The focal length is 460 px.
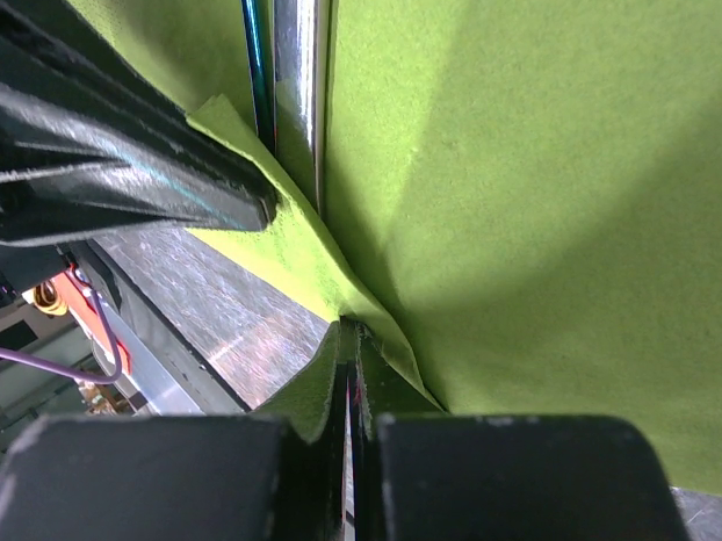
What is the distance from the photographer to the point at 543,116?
0.241 ft

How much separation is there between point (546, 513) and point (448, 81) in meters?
0.072

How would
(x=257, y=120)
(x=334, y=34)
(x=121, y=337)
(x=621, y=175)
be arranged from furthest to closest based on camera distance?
(x=121, y=337) > (x=257, y=120) > (x=334, y=34) > (x=621, y=175)

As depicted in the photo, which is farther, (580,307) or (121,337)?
(121,337)

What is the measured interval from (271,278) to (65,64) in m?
0.091

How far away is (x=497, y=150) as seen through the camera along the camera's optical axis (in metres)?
0.082

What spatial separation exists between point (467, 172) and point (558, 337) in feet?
0.129

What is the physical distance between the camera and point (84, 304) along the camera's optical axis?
642mm

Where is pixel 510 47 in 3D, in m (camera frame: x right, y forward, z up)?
(0.023, 0.071, 0.035)

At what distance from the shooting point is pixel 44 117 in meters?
0.095

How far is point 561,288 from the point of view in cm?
8.8

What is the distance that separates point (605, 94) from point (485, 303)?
0.051 m

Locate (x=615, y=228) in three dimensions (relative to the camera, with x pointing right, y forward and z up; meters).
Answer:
(0.042, 0.075, 0.007)

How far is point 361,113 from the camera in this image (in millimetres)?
99

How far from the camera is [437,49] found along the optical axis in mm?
79

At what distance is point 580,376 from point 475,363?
27 mm

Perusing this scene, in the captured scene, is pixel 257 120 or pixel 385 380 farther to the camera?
pixel 257 120

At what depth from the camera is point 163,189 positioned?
0.112m

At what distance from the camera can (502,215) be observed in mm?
89

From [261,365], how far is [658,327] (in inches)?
8.08

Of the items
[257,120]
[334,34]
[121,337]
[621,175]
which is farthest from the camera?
[121,337]

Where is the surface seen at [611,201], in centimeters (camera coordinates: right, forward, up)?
(4.0, 7.3, 1.1)
